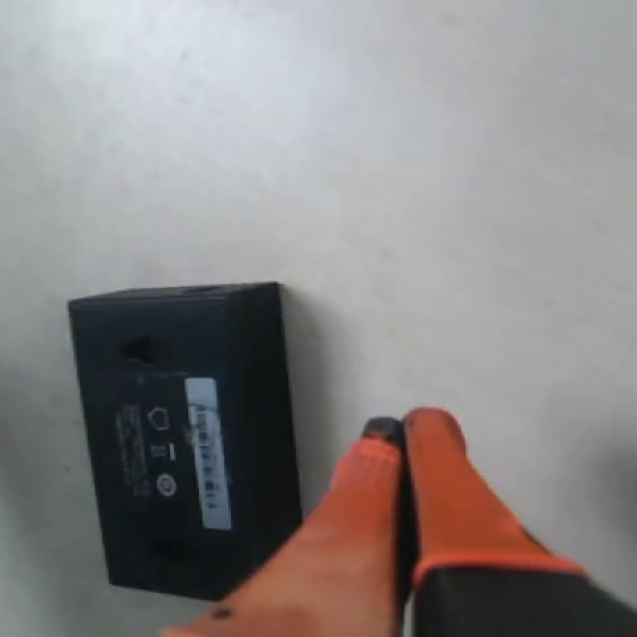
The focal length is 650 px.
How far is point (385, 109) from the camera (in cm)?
14.8
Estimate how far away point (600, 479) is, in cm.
14.4
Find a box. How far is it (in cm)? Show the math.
Pixel: (186, 435)
Endpoints: (89, 453), (293, 432)
Span in pixels = √((293 − 89)² + (453 − 432)²) = 205 px
Physical span ≈ 5.2 cm
Distance from the camera = focal length × physical span / span in pixels = 650 × 5.2 / 205 = 16.5 cm
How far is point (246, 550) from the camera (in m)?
0.158
